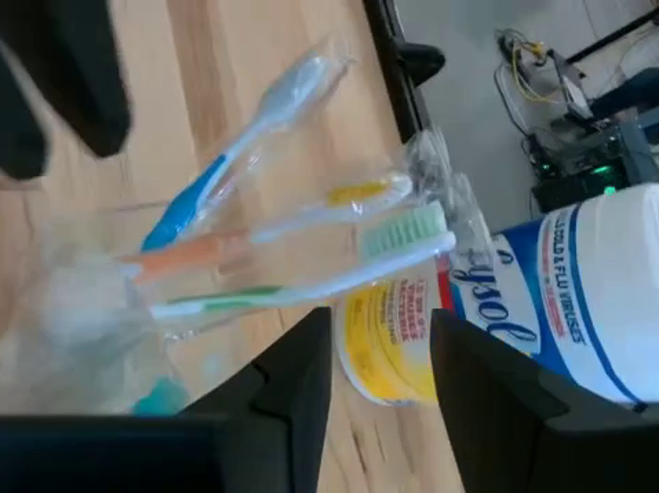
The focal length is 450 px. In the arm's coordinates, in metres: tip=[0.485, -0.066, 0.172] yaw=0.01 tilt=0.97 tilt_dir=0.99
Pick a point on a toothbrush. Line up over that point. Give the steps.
Toothbrush: at (309, 77)
Where the gripper would land: (143, 385)
Error right in the image ≈ 0.002 m
Error up in the image ≈ 0.107 m
Image right, in the arm's axes = (cos(yaw), sin(yaw)) = (cos(0.01), sin(0.01)) = (1.000, 0.010)
Image up, in the arm's axes = (-sin(yaw), cos(yaw)) = (-0.010, 1.000)
Move = error right * image right + error up * image up = 0.002 * (1.000, 0.010) + 0.107 * (-0.010, 1.000) = (0.001, 0.107) m
Goal = tip + move = (0.485, -0.066) + (0.001, 0.107) = (0.486, 0.041) m
Distance to move = sqrt(0.001^2 + 0.107^2) = 0.107 m
Lined up before the move (within 0.02 m)? 0.107 >= 0.02, so no
